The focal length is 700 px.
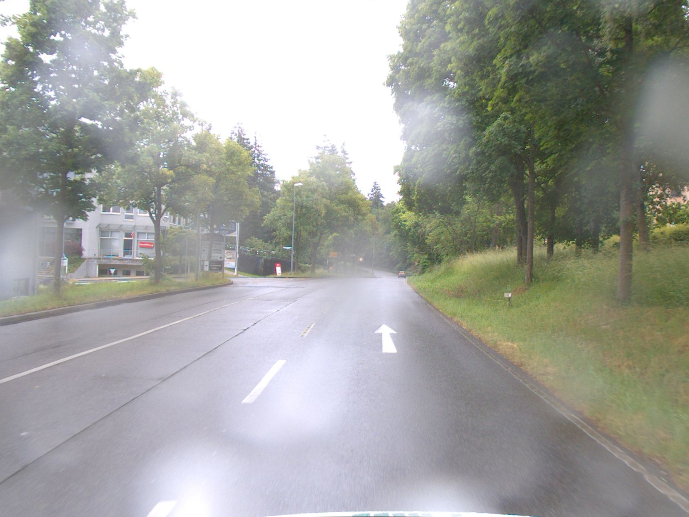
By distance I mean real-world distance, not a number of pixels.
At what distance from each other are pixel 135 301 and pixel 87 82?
6.74m

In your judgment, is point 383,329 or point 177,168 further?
point 177,168

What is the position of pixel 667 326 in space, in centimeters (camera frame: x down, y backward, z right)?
(111, -1173, 554)

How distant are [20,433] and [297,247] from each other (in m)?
65.1

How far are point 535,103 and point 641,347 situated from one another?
20.4ft

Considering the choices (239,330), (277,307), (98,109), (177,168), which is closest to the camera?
(239,330)

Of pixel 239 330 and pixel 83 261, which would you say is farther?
pixel 83 261

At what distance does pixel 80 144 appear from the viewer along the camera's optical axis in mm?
21663

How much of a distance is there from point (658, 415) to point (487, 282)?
2768 centimetres

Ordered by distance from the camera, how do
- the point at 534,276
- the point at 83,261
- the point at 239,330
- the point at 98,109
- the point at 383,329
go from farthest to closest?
the point at 83,261 → the point at 534,276 → the point at 98,109 → the point at 383,329 → the point at 239,330

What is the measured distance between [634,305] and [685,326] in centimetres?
271

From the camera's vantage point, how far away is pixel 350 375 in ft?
30.4

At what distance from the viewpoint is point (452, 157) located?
85.7ft

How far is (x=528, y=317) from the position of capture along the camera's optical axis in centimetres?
1789

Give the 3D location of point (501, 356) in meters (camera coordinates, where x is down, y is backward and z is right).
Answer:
(1.57, -11.65, 2.66)

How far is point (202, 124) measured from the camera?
102 ft

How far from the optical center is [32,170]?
19.0m

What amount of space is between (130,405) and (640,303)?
1069 centimetres

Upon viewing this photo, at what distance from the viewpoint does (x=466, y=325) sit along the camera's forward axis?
16332 millimetres

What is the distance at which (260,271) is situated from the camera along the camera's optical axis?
238 ft

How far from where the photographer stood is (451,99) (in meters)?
24.1

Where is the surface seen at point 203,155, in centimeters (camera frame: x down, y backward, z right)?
(-458, -3263, -657)

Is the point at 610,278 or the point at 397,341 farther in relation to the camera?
the point at 610,278
